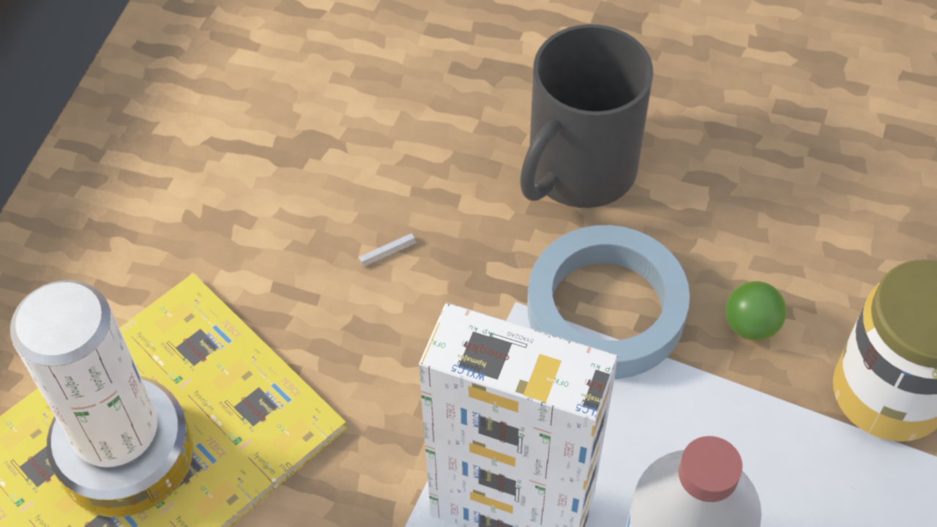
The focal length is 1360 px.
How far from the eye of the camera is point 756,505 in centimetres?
71.0

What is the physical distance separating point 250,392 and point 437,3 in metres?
0.375

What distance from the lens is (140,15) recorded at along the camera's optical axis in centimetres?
108.5

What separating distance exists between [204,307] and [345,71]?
0.235 m

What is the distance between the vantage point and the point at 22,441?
34.21 inches

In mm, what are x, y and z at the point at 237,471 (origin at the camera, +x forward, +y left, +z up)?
(857, 145, -131)

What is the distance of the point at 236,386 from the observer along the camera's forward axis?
890 millimetres

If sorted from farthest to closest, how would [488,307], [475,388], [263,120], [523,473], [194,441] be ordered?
[263,120] → [488,307] → [194,441] → [523,473] → [475,388]

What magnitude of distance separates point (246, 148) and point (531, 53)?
0.765 feet

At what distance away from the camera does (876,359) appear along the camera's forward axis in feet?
2.665

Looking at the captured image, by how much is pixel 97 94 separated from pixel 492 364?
1.625 ft

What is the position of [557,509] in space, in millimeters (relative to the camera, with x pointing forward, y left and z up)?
(772, -50, -139)

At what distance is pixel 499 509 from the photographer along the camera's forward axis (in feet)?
2.629

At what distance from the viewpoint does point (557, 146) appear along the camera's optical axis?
931mm

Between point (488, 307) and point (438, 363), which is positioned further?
point (488, 307)

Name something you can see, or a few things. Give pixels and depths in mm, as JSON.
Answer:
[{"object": "box", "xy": [512, 422], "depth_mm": 703}]

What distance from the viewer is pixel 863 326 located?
81.9cm

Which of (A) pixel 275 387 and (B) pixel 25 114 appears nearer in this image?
(A) pixel 275 387
